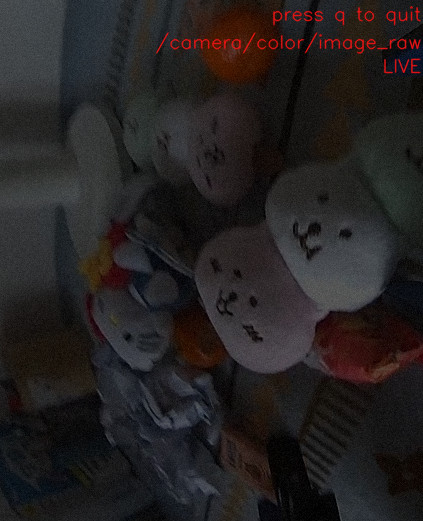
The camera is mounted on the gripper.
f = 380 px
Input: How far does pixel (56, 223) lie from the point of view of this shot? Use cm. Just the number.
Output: 45
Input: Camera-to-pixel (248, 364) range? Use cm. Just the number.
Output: 13
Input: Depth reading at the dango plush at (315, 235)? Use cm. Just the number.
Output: 11
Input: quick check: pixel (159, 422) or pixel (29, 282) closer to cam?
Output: pixel (159, 422)
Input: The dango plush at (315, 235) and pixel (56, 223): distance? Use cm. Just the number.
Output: 41
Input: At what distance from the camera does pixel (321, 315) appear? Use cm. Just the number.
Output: 13
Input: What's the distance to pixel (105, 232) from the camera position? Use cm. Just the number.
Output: 24
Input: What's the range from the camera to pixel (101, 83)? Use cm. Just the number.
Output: 33
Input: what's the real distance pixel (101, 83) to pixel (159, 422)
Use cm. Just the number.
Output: 29
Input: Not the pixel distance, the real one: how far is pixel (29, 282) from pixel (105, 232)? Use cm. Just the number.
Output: 29
